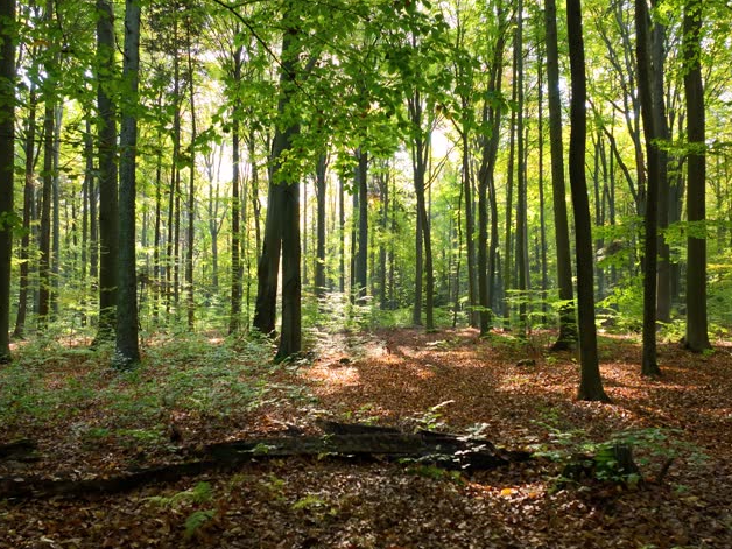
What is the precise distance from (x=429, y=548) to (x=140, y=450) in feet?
12.2

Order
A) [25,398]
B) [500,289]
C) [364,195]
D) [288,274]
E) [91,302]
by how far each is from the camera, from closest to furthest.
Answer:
[25,398] → [288,274] → [91,302] → [364,195] → [500,289]

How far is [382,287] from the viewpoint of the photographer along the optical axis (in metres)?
32.5

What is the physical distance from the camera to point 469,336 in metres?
18.7

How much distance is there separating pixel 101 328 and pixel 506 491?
490 inches

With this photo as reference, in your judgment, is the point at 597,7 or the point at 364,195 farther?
the point at 364,195

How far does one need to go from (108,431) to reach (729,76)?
23.1 m

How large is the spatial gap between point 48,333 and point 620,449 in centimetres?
1413

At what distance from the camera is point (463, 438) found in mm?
5641

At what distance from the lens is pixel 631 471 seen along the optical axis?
15.5ft

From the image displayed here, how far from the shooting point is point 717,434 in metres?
6.12

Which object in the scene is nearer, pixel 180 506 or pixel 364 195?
pixel 180 506

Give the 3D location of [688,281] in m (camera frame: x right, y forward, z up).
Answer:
(7.50, 11.21, -0.16)

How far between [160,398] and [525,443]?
222 inches

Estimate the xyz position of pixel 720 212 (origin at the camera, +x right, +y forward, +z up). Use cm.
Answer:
(1450, 1963, 252)

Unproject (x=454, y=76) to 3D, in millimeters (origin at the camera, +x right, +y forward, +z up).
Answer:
(1037, 5785, 2313)

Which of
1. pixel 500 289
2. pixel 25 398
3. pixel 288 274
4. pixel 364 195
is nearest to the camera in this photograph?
pixel 25 398

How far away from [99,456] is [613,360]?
10.7 metres

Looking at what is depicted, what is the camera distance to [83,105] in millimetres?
5817

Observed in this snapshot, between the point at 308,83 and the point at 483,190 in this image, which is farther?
the point at 483,190

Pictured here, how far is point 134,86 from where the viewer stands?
7.34m

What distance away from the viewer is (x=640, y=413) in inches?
280

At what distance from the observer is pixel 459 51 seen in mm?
5550
